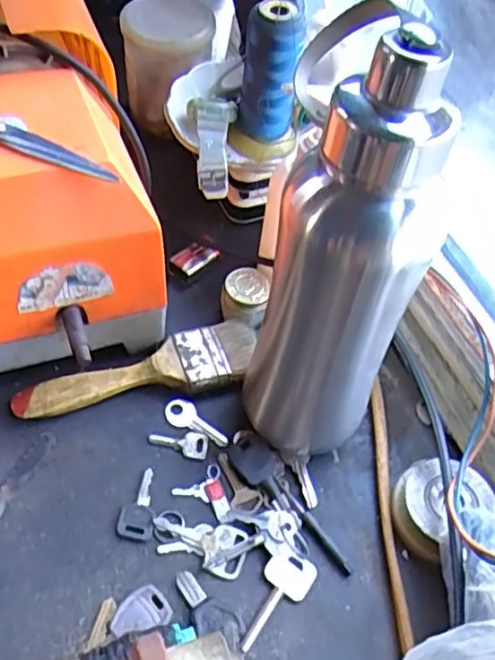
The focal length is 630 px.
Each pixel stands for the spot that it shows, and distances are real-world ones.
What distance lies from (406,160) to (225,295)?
23.0 centimetres

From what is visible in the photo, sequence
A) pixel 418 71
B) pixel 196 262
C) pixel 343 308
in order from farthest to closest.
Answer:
pixel 196 262 → pixel 343 308 → pixel 418 71

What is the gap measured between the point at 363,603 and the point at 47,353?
253mm

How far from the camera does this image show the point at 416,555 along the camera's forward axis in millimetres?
403

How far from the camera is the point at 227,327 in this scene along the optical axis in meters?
0.475

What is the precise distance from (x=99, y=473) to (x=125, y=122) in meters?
0.236

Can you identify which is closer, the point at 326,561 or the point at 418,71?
the point at 418,71

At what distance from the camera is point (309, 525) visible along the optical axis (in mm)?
406

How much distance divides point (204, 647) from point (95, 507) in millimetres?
168

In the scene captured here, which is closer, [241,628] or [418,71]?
[418,71]

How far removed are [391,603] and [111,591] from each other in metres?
0.165

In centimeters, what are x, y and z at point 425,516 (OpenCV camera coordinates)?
(10.9, 11.4, 39.6)

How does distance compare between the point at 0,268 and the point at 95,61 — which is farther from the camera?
the point at 95,61

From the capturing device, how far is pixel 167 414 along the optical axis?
439 mm

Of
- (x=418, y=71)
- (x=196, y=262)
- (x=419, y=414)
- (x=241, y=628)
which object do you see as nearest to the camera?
(x=418, y=71)

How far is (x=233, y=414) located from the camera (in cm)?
45.7

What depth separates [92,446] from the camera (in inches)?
16.41

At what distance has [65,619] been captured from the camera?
14.04 inches

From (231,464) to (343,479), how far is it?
7.6 cm

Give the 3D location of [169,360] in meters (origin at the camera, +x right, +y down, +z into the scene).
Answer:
(-0.055, 0.022, 0.445)

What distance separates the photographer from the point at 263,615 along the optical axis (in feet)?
1.218

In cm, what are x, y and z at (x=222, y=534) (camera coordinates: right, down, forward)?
(-1.5, 12.6, 39.4)

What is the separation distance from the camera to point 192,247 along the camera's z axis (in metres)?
0.511
